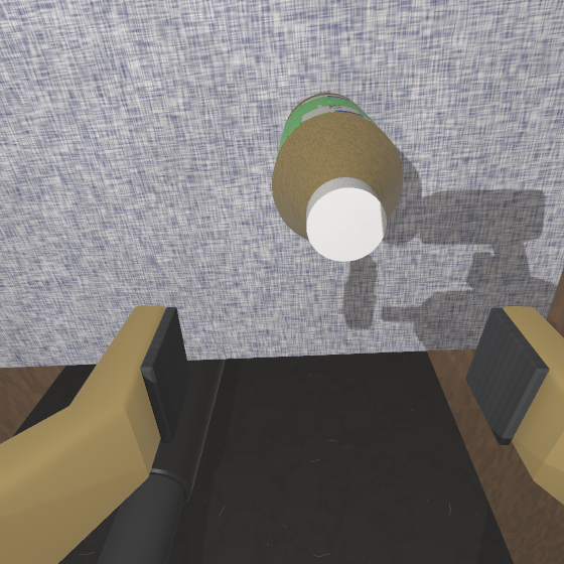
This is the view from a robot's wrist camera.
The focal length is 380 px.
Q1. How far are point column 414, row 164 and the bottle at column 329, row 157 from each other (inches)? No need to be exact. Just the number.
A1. 6

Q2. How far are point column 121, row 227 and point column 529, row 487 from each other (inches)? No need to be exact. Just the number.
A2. 84

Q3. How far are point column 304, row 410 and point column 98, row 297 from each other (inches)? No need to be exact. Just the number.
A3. 18

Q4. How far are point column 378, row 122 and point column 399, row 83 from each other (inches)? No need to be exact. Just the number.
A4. 1

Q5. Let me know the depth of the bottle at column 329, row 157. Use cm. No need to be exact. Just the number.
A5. 16

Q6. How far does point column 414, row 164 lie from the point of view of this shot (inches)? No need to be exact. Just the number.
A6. 11

